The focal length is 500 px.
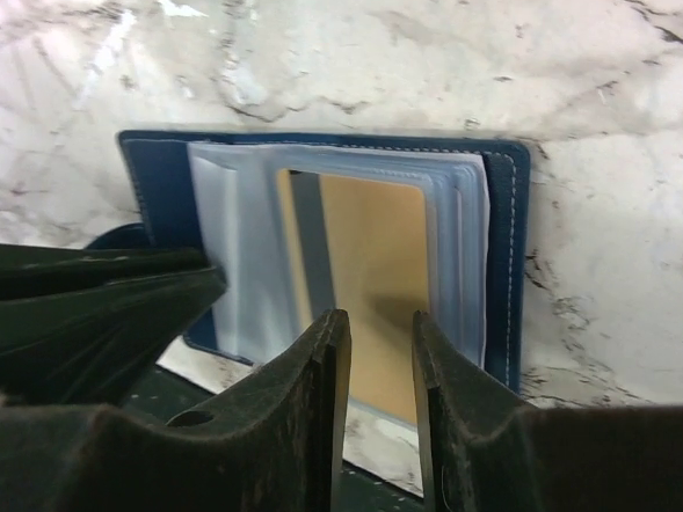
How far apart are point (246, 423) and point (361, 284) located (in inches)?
4.08

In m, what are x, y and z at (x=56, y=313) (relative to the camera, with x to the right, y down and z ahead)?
(-0.083, 0.017, 0.157)

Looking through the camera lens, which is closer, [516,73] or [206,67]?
[516,73]

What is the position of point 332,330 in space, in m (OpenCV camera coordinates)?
(-0.002, 0.018, 0.124)

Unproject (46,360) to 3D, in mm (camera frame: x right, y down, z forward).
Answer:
(-89, 32, 162)

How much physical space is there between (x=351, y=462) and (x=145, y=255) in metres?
0.13

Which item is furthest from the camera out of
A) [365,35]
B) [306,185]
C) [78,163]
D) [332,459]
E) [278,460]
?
[78,163]

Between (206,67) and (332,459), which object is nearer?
(332,459)

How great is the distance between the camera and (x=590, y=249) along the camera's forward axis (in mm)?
132

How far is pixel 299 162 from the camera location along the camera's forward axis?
0.17m

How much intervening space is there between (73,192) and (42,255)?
8.7 cm

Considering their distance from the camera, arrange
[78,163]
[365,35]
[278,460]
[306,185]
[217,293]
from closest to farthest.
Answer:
1. [278,460]
2. [365,35]
3. [306,185]
4. [217,293]
5. [78,163]

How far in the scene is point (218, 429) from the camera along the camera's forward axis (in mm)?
68

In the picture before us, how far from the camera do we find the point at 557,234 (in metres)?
0.14

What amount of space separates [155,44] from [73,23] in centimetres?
4.2

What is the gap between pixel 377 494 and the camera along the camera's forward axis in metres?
0.23

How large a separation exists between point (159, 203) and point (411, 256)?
0.11 meters

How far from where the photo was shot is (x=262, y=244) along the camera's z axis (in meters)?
0.19

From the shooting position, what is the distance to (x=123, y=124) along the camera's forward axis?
0.693 feet

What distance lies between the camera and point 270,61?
0.533ft

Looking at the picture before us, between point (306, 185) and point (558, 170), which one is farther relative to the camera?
point (306, 185)

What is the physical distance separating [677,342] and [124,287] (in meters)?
0.17

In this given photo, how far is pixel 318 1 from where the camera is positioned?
146 mm
